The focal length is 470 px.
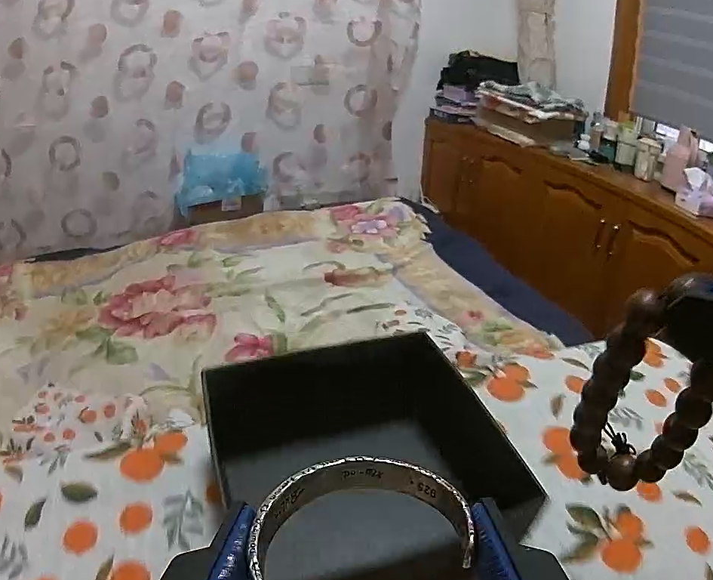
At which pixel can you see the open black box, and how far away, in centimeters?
[366, 408], 26.9 centimeters

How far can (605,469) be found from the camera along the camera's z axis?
0.383ft

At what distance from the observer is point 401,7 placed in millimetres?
1845

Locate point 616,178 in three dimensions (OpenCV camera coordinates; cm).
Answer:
(84.7, -41.4, 135.3)

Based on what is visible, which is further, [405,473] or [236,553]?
[405,473]

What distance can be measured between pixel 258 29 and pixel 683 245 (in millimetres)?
1734

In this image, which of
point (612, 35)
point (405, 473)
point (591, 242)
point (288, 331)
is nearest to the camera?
point (405, 473)

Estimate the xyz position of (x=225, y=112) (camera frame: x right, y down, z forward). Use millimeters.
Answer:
(-545, -781, 1838)

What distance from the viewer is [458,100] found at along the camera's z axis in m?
2.016

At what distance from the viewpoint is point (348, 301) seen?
0.976 meters

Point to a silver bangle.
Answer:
[358,559]

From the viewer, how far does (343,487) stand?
129 millimetres

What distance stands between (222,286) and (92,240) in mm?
1138

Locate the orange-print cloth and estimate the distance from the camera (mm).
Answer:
(102, 559), 181 mm

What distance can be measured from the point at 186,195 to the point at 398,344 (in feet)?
5.869

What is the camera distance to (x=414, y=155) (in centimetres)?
225.4

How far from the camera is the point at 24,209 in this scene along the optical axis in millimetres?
1578

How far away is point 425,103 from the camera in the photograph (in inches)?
84.84

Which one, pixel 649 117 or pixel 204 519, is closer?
pixel 204 519

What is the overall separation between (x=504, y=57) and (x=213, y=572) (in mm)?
2503
